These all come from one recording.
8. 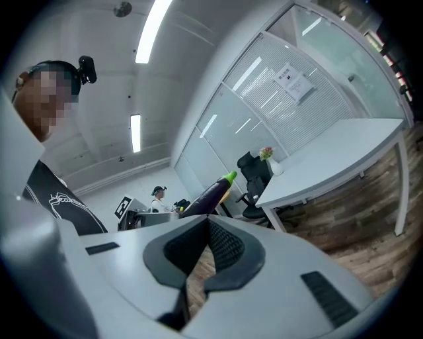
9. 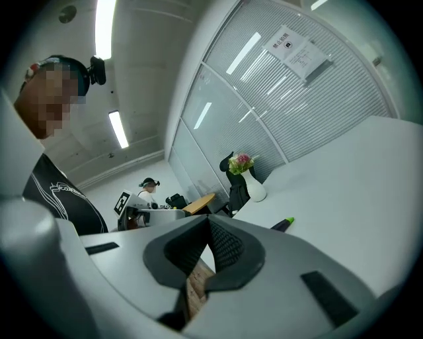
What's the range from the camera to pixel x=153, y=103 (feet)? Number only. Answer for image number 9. 8
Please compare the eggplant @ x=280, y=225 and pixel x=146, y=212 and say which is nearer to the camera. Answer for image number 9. pixel x=146, y=212
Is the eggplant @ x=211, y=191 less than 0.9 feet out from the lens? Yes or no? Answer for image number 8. yes
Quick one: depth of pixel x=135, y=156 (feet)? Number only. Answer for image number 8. 10
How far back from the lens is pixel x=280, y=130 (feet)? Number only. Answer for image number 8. 4
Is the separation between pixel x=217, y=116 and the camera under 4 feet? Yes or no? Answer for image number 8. no
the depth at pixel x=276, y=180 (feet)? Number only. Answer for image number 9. 2
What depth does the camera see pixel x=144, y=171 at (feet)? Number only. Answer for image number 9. 11
